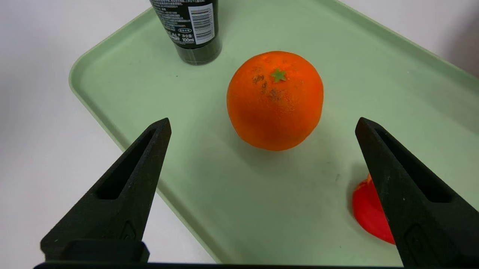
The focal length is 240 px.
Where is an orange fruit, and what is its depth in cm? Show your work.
Pixel: (275, 95)
Endpoints: (266, 149), (282, 51)
Apparent size = sqrt((282 - 266)^2 + (149 - 51)^2) = 99 px
Actual size: about 7.0 cm
Distance from the camera = focal length * actual size / apparent size = 240 * 7.0 / 99 = 17.0 cm
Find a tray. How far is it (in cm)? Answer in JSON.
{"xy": [258, 200], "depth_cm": 20.2}
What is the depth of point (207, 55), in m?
0.246
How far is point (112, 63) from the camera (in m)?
0.267
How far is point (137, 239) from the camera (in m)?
0.080
